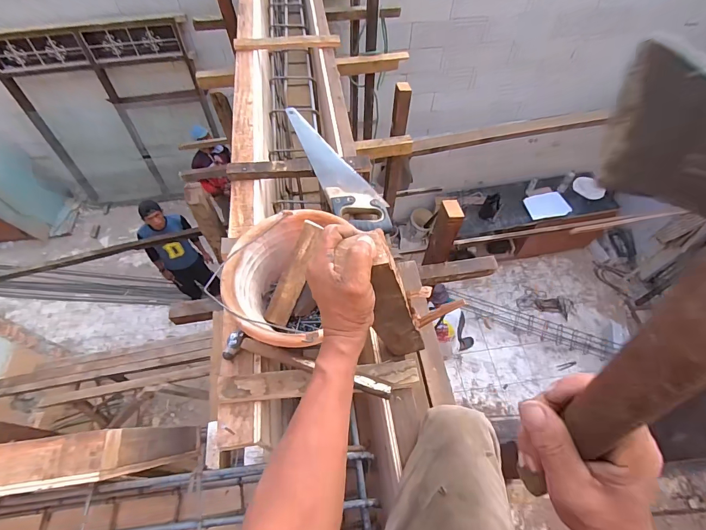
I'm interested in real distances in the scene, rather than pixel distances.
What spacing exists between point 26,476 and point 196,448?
0.377m

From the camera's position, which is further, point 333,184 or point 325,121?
point 325,121

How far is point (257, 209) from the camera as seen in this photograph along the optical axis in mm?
847

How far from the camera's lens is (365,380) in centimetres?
58.7

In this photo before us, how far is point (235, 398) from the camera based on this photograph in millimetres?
590

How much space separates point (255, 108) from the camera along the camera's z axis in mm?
1057

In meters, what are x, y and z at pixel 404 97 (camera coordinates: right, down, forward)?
(0.205, -0.667, 1.453)

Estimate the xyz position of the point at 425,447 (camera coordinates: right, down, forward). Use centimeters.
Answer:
(10.8, 27.2, 54.3)

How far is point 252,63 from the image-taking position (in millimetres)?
1144

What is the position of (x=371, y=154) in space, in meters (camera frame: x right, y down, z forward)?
(0.083, -0.492, 1.619)

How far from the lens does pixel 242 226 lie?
2.579ft

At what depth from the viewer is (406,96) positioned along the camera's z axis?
145.5 centimetres

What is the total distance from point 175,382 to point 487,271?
222.4 cm

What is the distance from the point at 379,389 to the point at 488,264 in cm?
77.9

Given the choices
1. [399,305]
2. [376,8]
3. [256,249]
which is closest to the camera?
[399,305]

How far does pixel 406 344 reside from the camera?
23.61 inches

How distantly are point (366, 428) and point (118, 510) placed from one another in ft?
2.059

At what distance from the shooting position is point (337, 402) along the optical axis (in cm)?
35.6

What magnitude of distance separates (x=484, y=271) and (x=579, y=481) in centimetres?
102.7

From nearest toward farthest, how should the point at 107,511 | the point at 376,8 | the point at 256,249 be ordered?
the point at 256,249 < the point at 107,511 < the point at 376,8

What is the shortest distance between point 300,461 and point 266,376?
302 mm

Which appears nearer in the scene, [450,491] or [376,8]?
[450,491]
